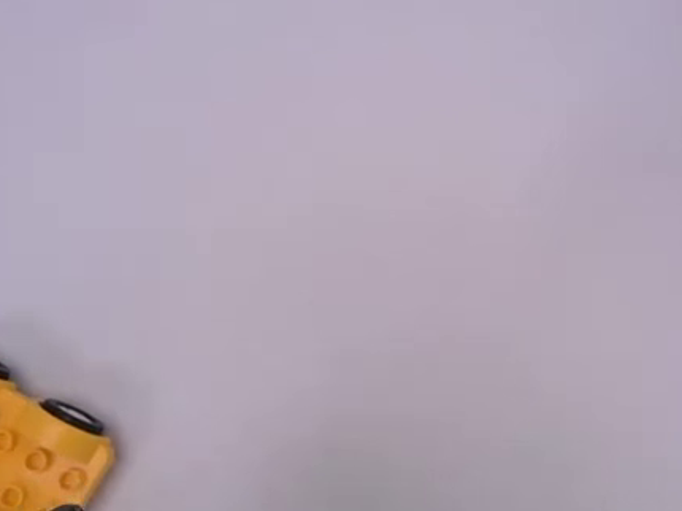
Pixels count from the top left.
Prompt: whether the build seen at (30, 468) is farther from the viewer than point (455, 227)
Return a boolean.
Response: False

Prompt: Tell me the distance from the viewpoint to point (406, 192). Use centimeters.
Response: Roughly 30.7 centimeters.

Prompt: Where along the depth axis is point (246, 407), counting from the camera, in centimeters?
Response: Roughly 27.8 centimeters.

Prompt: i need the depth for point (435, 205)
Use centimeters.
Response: Roughly 30.6 centimeters.

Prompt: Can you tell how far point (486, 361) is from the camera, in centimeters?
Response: Roughly 28.5 centimeters.

